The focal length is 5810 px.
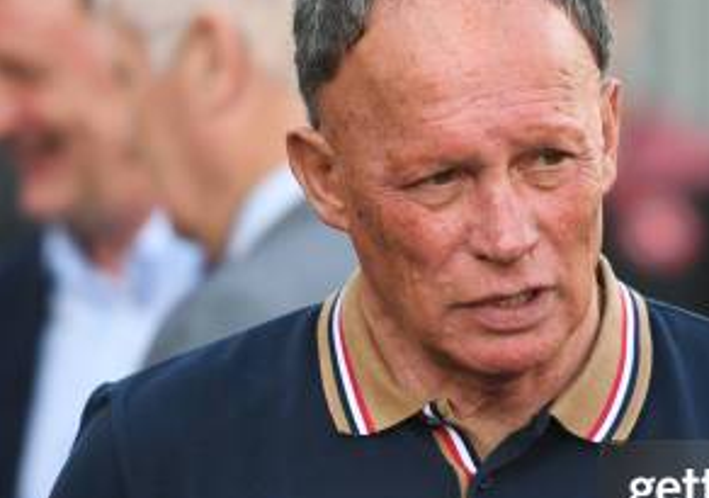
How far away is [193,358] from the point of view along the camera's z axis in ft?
16.9

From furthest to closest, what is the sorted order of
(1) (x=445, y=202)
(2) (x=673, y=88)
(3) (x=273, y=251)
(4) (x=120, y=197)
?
(2) (x=673, y=88) > (4) (x=120, y=197) > (3) (x=273, y=251) > (1) (x=445, y=202)

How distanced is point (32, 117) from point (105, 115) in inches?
5.3

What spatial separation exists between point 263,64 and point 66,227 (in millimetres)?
1153

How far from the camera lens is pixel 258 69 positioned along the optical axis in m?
6.65

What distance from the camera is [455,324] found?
4.92 meters

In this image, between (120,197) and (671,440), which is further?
(120,197)

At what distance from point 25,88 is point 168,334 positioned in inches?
71.8

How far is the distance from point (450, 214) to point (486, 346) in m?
0.12

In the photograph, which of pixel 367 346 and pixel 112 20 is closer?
pixel 367 346

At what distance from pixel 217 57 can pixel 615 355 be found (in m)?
1.79

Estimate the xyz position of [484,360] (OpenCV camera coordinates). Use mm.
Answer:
(109, 94, 4896)

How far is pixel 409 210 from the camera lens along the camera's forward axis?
4.88m

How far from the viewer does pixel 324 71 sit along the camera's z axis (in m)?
4.95

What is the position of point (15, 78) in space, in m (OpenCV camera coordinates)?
(-0.46, -0.23, 7.88)

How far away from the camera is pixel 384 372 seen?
16.3 ft

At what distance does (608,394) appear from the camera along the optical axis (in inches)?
193

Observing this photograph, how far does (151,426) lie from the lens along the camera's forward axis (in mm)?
5014

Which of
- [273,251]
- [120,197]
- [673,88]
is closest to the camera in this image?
[273,251]

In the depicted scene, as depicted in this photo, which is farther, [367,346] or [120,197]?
[120,197]

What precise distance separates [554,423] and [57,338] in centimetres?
278

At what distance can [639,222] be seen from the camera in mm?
11502

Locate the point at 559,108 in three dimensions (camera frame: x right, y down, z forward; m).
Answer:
(0.17, -0.12, 4.77)
